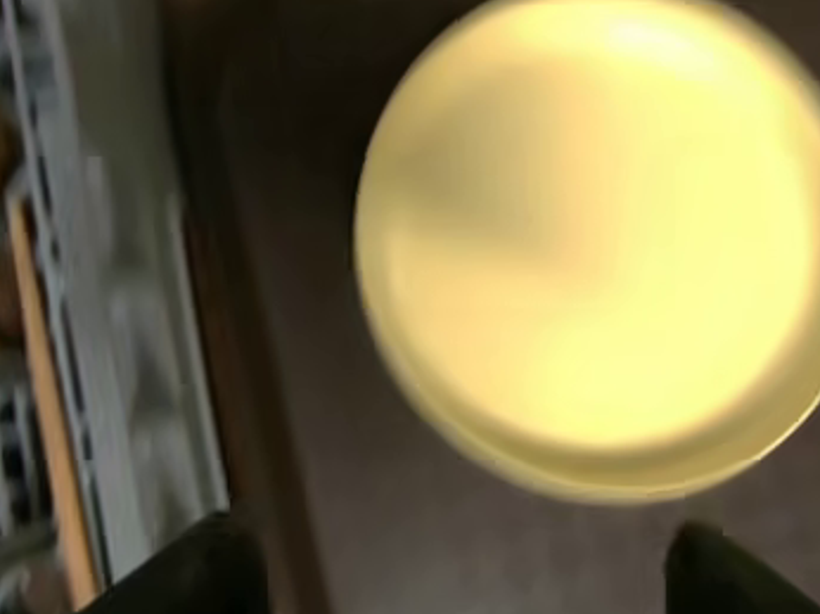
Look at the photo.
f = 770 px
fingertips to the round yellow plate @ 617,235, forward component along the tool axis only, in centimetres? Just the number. 20.4
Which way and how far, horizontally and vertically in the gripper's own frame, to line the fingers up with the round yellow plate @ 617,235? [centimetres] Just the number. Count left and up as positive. [-5.9, -4.3]
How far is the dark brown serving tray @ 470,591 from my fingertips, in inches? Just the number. 7.5
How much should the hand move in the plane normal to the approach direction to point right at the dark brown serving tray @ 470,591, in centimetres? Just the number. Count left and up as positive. [-0.3, -14.6]
